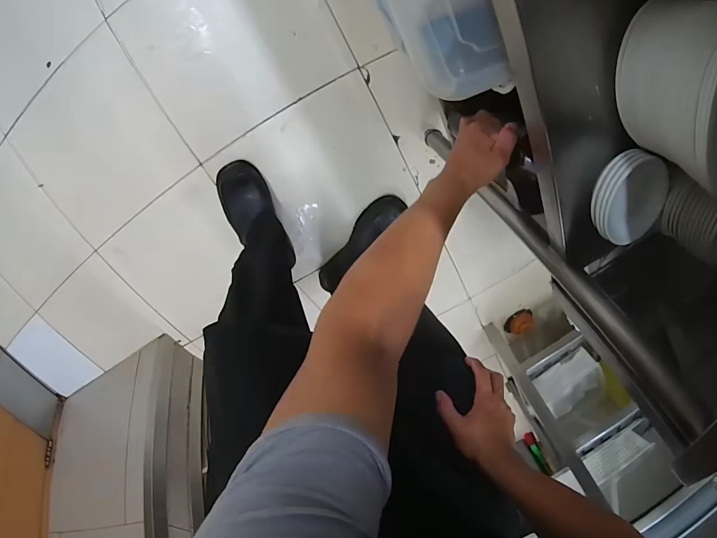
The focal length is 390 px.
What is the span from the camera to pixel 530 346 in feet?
4.683

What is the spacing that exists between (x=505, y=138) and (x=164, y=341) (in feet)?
3.406

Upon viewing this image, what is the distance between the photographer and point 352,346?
330 mm

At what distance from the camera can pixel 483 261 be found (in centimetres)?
115.2

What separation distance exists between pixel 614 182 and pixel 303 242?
2.400 ft

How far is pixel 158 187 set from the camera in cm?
77.0

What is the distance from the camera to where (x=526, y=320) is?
1308mm

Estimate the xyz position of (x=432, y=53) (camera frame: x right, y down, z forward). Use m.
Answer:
(0.071, -0.225, 0.358)

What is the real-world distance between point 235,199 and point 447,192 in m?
0.534

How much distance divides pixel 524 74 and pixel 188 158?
2.319 ft

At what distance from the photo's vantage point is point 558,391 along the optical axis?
46.49 inches

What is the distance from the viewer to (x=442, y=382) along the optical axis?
0.623 metres

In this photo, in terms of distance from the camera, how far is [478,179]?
0.476m

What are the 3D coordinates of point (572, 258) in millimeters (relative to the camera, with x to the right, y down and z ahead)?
(265, -10, 435)

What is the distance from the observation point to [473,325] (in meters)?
1.348

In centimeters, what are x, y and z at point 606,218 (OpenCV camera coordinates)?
(26.7, -5.2, 35.9)

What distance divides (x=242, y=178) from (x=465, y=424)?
648 mm
